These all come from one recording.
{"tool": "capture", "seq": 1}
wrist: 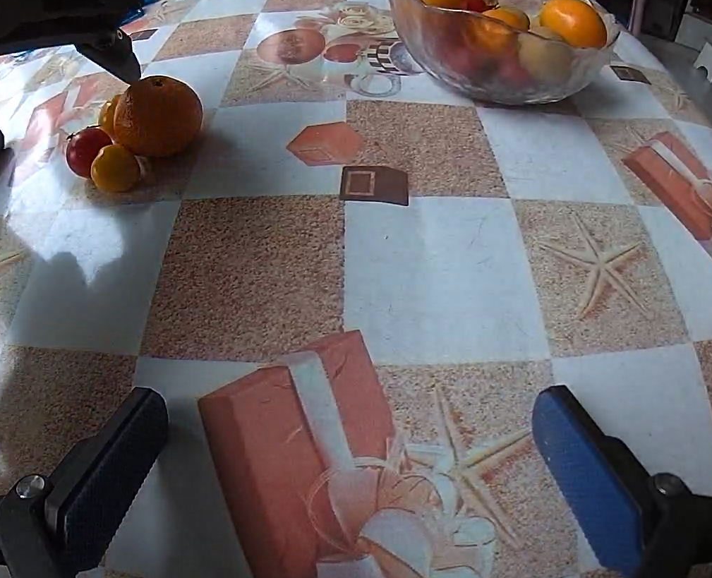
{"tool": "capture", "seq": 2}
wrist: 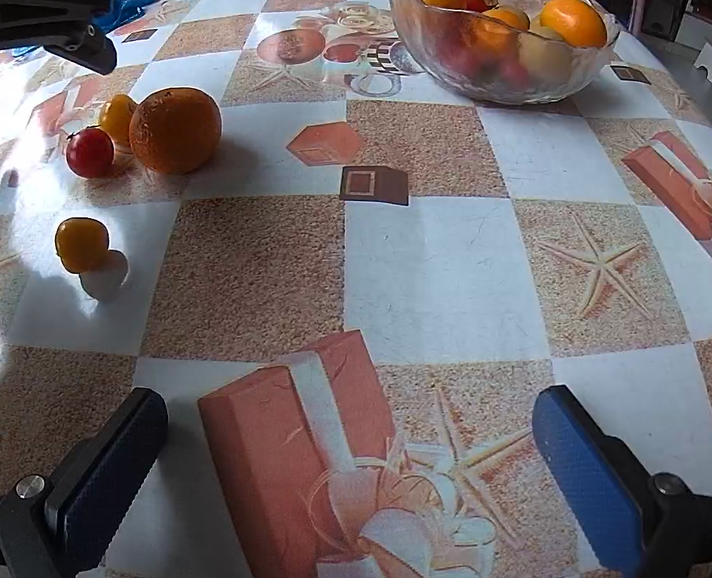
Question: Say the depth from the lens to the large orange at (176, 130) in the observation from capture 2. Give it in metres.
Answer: It's about 0.143 m away.

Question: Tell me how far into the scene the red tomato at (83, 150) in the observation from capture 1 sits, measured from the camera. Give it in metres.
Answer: 0.154 m or so.

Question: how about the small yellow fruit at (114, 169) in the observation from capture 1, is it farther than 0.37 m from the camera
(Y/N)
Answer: N

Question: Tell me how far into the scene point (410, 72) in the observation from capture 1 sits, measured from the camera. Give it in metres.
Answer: The camera is 0.211 m from point (410, 72) in the observation from capture 1.

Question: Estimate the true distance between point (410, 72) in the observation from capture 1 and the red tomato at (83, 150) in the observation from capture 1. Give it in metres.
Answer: About 0.168 m.

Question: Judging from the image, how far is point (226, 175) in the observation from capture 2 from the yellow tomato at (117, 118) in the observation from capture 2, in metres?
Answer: Estimated: 0.066 m.

